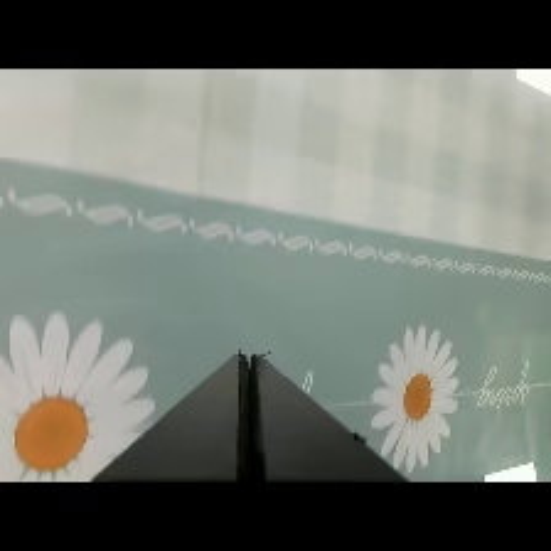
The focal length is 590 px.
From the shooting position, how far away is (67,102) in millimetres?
298

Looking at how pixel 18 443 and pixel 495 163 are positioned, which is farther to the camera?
pixel 495 163

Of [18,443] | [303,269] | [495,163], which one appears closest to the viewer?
[18,443]

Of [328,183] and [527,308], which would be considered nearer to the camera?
[328,183]

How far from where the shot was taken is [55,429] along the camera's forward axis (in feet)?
0.997

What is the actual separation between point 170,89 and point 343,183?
0.491 ft

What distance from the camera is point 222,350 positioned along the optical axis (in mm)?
368

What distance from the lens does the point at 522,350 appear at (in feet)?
1.984

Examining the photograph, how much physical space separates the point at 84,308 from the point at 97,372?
3.5 centimetres

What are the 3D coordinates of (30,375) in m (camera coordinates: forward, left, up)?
(0.295, 0.113, -0.045)

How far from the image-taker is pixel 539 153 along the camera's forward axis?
23.79 inches

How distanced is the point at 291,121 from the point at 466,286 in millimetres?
244

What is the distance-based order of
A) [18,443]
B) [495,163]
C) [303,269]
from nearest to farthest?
[18,443]
[303,269]
[495,163]

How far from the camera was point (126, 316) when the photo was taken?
32.6 centimetres

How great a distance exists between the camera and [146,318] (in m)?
0.333

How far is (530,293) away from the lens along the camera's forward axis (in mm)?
609

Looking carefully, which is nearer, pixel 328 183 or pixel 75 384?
pixel 75 384

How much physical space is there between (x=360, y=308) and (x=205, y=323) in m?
0.140

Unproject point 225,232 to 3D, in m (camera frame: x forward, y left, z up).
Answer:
(0.364, 0.020, 0.032)

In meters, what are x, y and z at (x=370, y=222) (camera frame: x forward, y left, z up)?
(0.448, -0.086, 0.047)

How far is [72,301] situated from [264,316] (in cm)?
13.0

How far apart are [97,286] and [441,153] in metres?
0.324

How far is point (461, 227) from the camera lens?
20.66 inches
